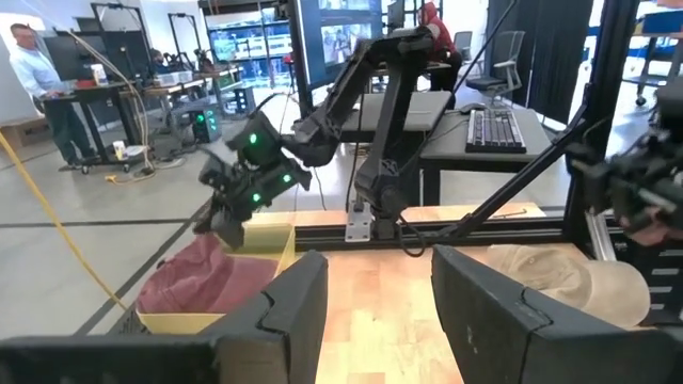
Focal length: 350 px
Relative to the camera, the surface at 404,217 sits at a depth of 2.6 feet.
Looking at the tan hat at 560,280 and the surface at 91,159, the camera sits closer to the tan hat at 560,280.
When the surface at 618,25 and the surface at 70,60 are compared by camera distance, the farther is the surface at 70,60.
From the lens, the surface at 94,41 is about 12.7 feet away.
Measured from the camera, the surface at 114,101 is 13.3 feet away.
